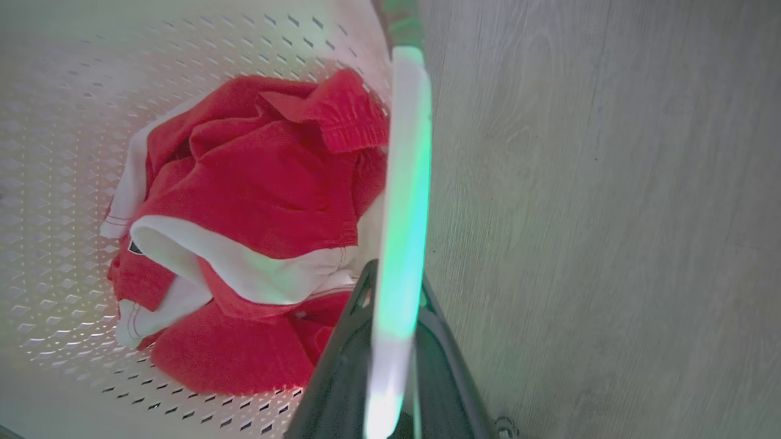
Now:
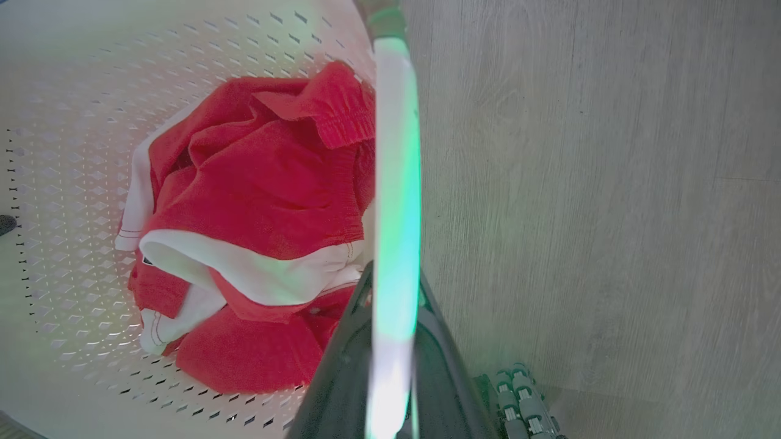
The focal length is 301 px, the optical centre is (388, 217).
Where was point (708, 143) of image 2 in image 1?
[723, 206]
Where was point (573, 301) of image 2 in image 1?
[565, 354]
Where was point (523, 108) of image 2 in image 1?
[534, 148]
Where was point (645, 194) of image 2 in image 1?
[652, 252]
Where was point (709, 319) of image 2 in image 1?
[701, 385]
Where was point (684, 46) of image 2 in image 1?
[710, 101]
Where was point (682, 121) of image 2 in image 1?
[699, 179]
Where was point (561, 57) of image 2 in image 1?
[581, 98]
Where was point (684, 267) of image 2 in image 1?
[682, 330]
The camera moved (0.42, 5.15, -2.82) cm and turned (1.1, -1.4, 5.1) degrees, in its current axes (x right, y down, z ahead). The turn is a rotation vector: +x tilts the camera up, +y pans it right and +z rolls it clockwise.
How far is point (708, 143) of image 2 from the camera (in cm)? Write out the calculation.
In image 1: (723, 206)
Lens distortion: too large to triangulate
Depth by eye ≈ 37.3 cm
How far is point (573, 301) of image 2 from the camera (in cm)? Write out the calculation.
In image 1: (565, 354)
Lens distortion: small
Corrected for the turn = (565, 354) rotated by (-1.1, 1.4, -5.1) degrees = (589, 346)
Disparity in y = 346 − 301 = 45 px
Pixels from centre = 346 − 217 = 129 px
Depth = (focal length × move down − pixels from centre × move ahead) ÷ disparity = (301 × 5.15 − 129 × (-2.82)) ÷ 45 = (1550.15 − (-363.78)) ÷ 45 = 1913.93 ÷ 45 = 42.5 cm
